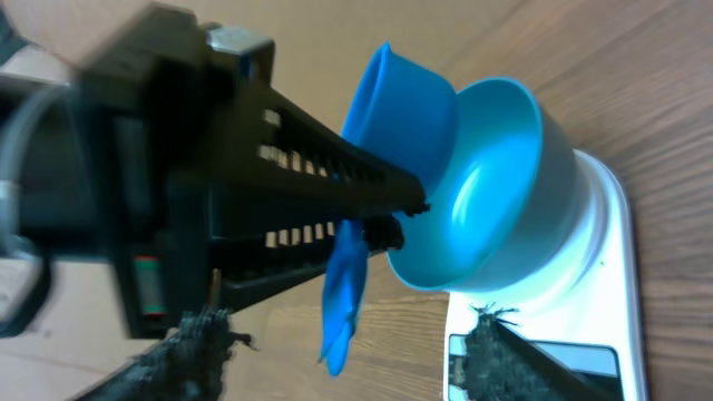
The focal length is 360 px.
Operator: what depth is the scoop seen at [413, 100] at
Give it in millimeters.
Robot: Around 155 millimetres.
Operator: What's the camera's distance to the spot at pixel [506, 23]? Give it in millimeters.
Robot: Around 469 millimetres.
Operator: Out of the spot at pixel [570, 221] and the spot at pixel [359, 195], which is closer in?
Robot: The spot at pixel [359, 195].
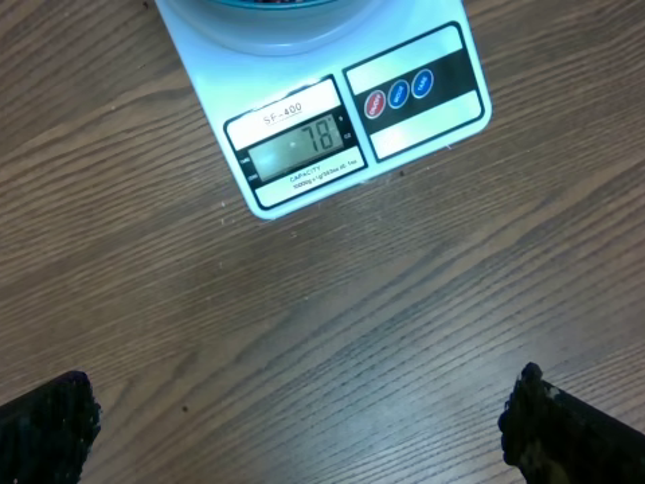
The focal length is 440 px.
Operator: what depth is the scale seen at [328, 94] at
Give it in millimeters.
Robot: Around 246 millimetres.
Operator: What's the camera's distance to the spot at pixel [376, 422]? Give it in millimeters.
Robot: Around 303 millimetres.
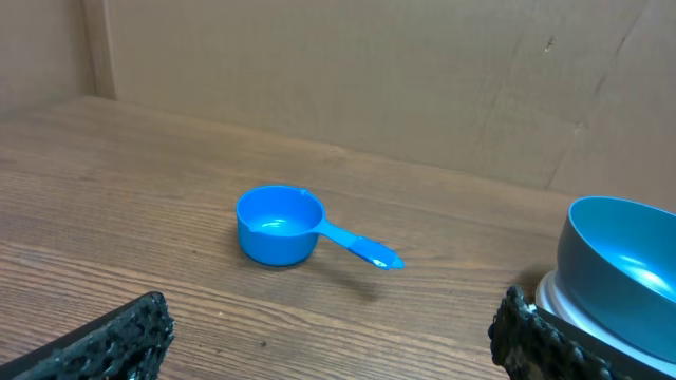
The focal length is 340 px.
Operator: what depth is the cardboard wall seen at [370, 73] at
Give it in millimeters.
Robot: Around 562 millimetres.
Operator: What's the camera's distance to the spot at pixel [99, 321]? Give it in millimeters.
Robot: Around 74 millimetres.
